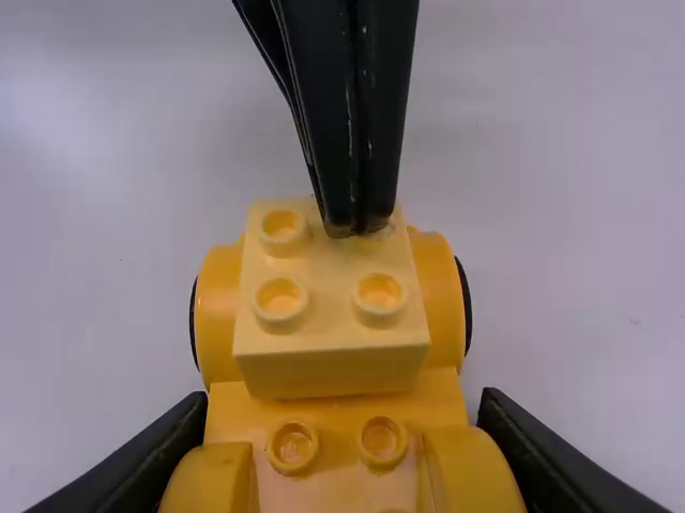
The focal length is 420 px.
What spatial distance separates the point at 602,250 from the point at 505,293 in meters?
0.035

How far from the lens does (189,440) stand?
0.079 metres

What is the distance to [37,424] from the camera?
101 mm

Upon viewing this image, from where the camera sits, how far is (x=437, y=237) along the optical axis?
94 millimetres

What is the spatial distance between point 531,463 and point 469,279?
62 mm

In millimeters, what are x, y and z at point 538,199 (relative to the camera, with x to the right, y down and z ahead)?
(65, -21, 139)

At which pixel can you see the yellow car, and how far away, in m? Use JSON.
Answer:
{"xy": [222, 310], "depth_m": 0.083}

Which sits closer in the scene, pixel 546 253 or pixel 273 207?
pixel 273 207

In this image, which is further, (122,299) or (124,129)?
(124,129)

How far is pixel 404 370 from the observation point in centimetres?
7.2

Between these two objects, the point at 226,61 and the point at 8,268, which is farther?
the point at 226,61

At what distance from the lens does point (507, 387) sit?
0.339 ft

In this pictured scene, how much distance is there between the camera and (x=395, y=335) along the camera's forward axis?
0.223ft

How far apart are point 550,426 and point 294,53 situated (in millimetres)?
96

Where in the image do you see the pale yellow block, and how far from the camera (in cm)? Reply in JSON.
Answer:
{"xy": [331, 321], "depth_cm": 7.0}

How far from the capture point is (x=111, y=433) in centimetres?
10.0

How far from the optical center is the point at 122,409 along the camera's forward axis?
0.338 feet

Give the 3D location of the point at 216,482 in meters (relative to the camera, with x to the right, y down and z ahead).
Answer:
(-0.020, 0.035, 0.066)

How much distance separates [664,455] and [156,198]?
160mm
